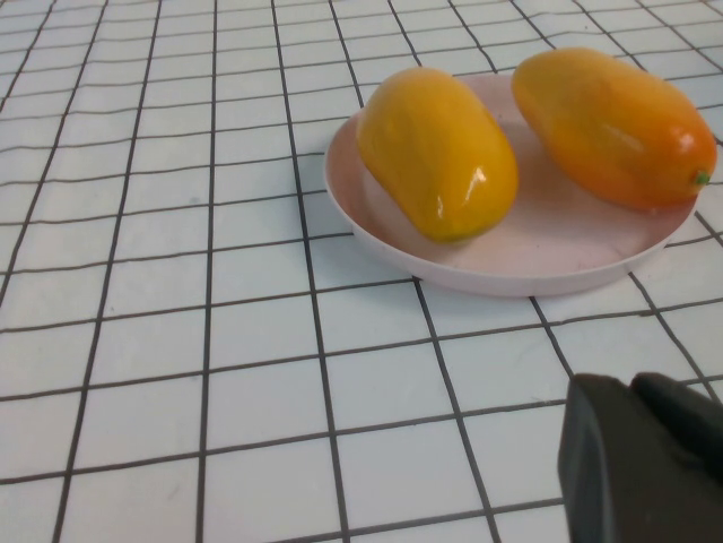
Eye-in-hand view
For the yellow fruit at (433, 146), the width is 6 cm.
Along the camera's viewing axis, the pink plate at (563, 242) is 33 cm out.
